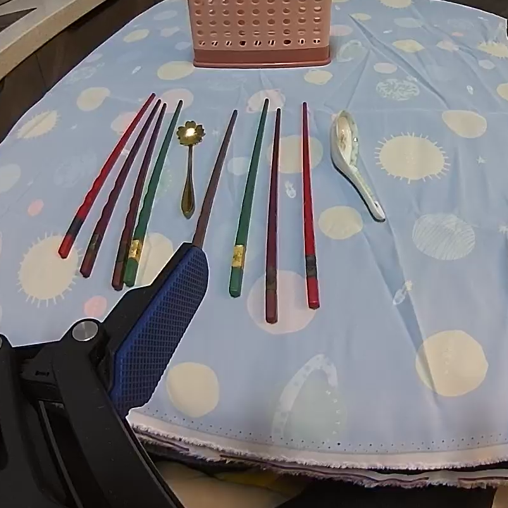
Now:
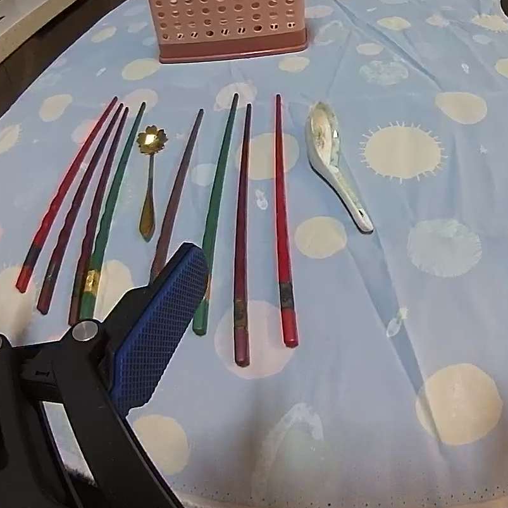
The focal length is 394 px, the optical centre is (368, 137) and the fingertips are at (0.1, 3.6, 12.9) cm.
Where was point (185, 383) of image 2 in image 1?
[218, 337]
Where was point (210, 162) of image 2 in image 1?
[244, 155]
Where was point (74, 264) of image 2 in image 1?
[117, 235]
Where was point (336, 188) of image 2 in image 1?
[355, 183]
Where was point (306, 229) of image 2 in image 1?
[328, 216]
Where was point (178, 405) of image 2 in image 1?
[210, 355]
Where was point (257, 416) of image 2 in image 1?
[281, 366]
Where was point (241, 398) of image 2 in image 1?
[267, 350]
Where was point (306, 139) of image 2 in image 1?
[330, 142]
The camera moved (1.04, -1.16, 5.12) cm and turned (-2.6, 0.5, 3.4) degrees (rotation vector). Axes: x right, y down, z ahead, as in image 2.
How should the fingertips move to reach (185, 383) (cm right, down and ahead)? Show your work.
Same point in image 1: (218, 337)
Lens distortion: too large to triangulate
Depth by eye ~ 16.3 cm
Right of the camera ~ -9.8 cm
Down from the camera ~ 13.1 cm
Offset = (right, down, depth) - fingertips = (-9.8, 13.1, 16.3) - (0.1, 3.6, 12.9) = (-9.9, 9.5, 3.4) cm
Between the fingers? no
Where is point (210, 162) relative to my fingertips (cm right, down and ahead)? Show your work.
Same point in image 1: (244, 155)
Lens distortion: too large to triangulate
Depth by eye ~ 29.7 cm
Right of the camera ~ -12.6 cm
Down from the camera ~ 1.9 cm
Offset = (right, down, depth) - fingertips = (-12.6, 1.9, 29.7) - (0.1, 3.6, 12.9) = (-12.7, -1.7, 16.8) cm
Between the fingers? no
